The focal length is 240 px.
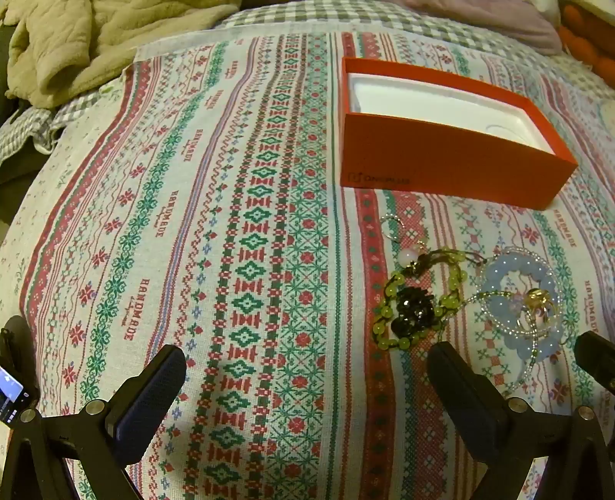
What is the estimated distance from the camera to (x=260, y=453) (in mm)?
107

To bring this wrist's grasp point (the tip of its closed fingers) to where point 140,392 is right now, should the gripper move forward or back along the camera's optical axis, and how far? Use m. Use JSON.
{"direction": "back", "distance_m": 0.058}

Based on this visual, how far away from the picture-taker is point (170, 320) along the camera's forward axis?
5.74 inches

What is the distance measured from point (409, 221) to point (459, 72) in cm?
24.8

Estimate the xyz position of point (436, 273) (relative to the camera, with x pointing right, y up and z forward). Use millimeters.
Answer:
(77, -10, 149)

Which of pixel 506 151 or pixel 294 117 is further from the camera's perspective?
pixel 294 117

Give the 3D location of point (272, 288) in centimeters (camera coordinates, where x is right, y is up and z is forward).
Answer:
(-2.0, -1.8, 15.2)

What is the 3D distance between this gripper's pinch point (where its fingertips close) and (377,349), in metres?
0.038

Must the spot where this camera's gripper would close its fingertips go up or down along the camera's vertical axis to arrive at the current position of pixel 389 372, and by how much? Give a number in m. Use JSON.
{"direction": "down", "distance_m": 0.024}

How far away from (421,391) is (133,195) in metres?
0.263

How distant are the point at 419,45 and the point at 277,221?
307 millimetres

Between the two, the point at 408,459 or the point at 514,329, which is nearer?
the point at 408,459

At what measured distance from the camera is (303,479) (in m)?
0.100

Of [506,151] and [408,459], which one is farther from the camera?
[506,151]

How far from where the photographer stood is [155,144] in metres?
0.241

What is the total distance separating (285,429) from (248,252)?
0.104m

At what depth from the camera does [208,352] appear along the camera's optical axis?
5.31 inches

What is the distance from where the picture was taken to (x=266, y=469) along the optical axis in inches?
4.04

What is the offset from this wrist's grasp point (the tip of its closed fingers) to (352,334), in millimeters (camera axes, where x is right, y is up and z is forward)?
(23, -6, 6)

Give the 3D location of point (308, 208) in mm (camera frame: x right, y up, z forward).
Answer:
(1, 31, 177)

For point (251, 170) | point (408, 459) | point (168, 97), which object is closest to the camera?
point (408, 459)

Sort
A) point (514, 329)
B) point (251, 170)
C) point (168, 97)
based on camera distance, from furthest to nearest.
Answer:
point (168, 97) > point (251, 170) > point (514, 329)

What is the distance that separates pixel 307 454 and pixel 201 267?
0.125m

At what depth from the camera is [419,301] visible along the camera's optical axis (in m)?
0.140

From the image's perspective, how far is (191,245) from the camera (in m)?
0.171

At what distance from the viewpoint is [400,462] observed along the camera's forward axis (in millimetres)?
100

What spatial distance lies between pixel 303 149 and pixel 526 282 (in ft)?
0.623
